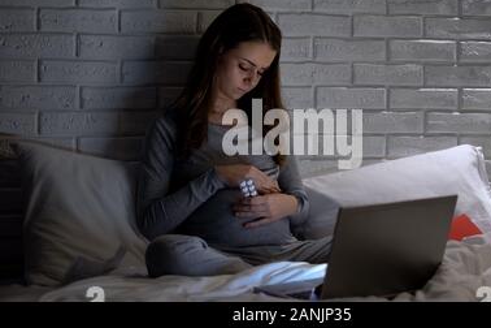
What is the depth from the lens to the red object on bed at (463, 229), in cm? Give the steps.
Edge pixels: (449, 232), (482, 232)
True size parallel to the image plane ≈ 9.7 cm
Size in the image = 482 - 449 = 33 px
Focal length ≈ 740 px
Depth = focal length × true size / size in the image = 740 × 9.7 / 33 = 217.5 cm
